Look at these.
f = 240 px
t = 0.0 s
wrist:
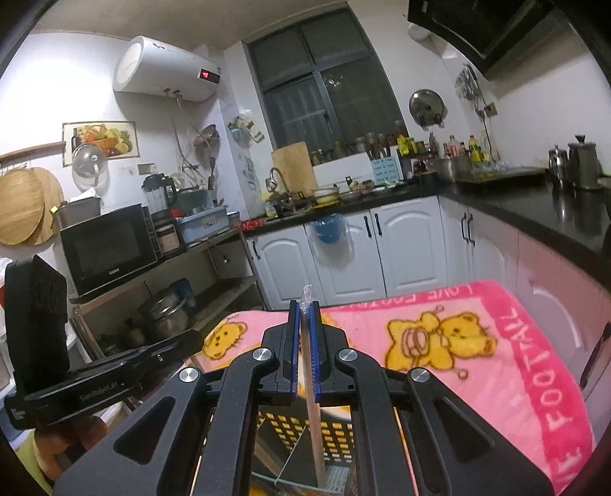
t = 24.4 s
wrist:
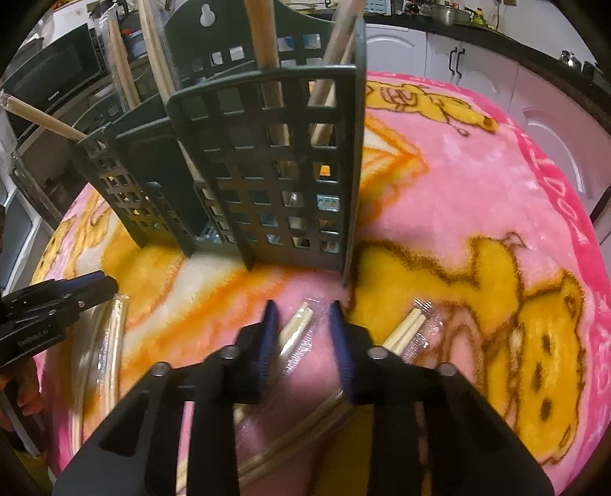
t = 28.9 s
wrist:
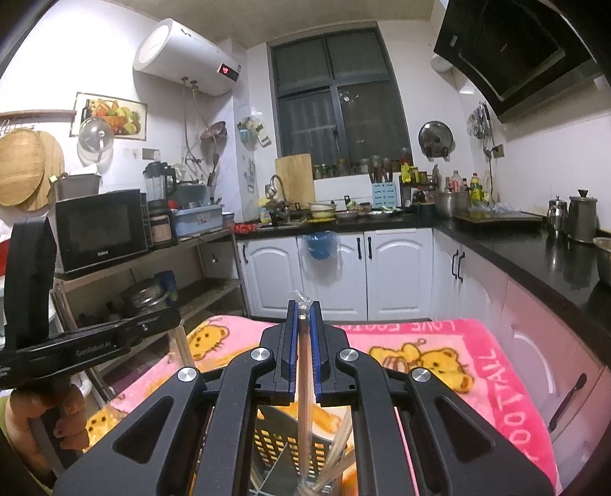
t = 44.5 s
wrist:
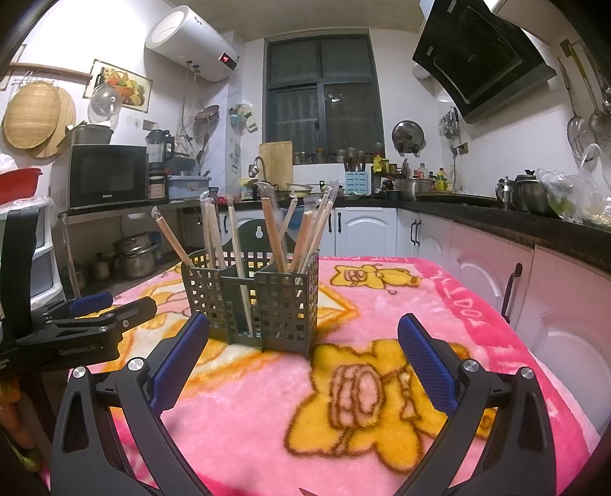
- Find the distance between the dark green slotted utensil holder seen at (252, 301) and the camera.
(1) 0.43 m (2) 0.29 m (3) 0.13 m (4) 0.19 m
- 2
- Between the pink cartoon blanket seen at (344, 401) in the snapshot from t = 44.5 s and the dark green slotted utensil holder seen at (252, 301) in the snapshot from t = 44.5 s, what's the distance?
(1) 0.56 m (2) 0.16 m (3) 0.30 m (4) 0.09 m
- 2
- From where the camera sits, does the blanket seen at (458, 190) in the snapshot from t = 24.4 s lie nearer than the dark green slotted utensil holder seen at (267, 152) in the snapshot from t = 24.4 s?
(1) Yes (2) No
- 2
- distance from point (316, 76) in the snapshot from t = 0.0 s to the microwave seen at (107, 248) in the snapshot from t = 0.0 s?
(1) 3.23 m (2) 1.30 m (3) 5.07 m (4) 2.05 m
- 4
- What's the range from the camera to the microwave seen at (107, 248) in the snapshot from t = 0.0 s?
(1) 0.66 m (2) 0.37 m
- 1
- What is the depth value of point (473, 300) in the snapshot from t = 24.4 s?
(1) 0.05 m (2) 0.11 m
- 2
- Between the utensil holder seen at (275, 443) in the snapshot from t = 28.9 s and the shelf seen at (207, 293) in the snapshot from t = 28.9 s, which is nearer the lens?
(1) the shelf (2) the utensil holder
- 2
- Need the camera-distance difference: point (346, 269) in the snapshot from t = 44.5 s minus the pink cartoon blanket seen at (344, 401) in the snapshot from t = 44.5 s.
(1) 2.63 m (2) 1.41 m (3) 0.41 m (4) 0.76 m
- 3
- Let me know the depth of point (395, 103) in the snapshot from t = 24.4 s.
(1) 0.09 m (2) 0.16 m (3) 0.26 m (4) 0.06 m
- 3
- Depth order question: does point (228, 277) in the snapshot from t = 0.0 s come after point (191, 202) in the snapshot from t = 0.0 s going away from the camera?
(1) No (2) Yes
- 2
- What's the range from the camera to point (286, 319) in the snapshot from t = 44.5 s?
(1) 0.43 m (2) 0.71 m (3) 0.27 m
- 3
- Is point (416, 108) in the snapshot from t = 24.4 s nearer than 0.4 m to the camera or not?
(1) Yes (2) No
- 1
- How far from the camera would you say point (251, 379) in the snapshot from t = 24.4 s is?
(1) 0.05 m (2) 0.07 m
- 2
